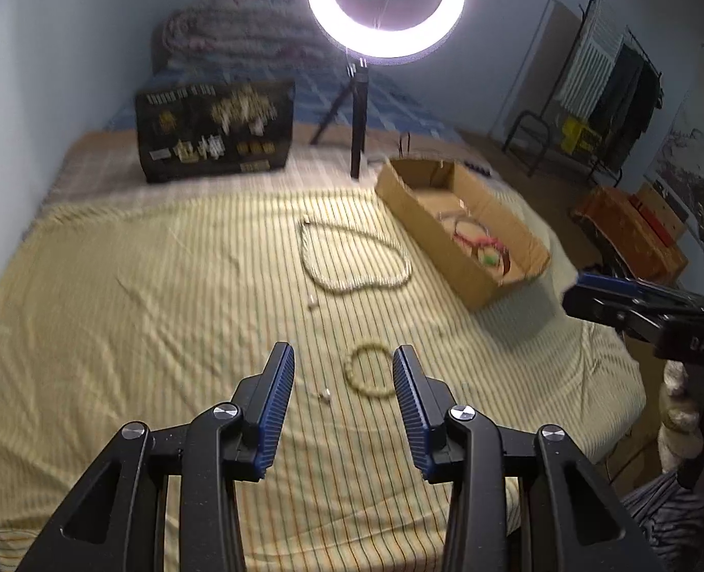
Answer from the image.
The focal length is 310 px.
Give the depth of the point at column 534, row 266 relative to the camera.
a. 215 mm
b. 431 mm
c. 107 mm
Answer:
b. 431 mm
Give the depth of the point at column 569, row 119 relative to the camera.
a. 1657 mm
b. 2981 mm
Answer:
a. 1657 mm
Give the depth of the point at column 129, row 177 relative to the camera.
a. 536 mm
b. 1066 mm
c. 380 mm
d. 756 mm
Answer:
c. 380 mm
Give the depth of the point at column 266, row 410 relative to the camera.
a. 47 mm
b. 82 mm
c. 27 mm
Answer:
b. 82 mm
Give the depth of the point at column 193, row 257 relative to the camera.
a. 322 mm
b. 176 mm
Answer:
a. 322 mm
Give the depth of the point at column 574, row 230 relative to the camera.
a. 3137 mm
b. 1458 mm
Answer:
b. 1458 mm
